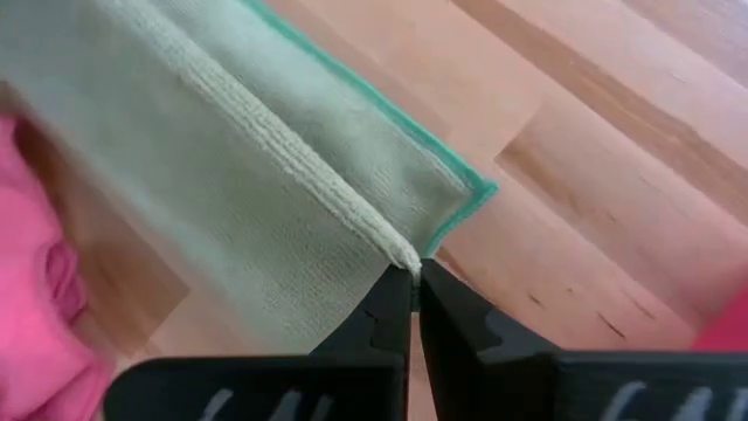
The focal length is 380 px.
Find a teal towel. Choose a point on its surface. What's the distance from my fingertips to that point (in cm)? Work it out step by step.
Where the fingertips would meet: at (417, 277), depth ≈ 10.9 cm
Teal towel: at (282, 174), depth ≈ 15.8 cm
Forward = object depth - fingertip depth = 15.8 - 10.9 = 4.9 cm
Right of the fingertips ≈ -5.1 cm
Down from the fingertips ≈ -3.4 cm
Total distance = √(forward² + right² + down²) = √(4.9² + (-5.1)² + (-3.4)²) = 7.8 cm
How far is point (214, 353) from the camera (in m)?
0.168
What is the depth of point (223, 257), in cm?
16.7
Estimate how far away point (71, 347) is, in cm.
15.4
